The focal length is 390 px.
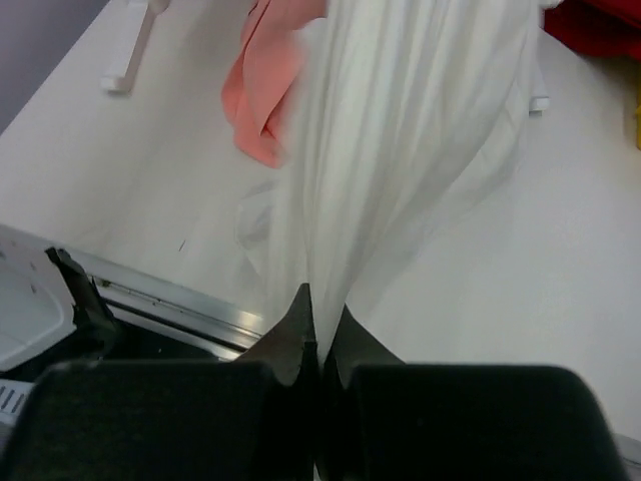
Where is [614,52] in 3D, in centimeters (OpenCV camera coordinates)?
(37.1, -24.6, 49.6)

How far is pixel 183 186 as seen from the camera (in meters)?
0.455

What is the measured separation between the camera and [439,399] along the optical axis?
33mm

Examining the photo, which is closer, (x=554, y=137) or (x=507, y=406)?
(x=507, y=406)

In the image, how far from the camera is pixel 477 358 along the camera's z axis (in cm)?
38.7

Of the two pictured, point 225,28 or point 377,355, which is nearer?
point 377,355

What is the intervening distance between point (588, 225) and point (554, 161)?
8.9cm

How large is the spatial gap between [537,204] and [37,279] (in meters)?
0.482

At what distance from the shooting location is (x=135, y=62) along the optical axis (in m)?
0.515

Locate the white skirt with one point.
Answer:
(421,130)

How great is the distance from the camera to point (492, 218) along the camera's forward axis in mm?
447

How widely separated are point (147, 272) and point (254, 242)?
117 mm

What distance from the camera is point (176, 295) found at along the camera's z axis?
0.406m

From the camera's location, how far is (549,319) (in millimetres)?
403

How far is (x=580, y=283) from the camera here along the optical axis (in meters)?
0.419

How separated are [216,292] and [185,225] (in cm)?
8.7

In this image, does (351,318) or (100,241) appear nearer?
(351,318)

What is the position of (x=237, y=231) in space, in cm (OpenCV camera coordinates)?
(-9.5, -1.4, 43.3)
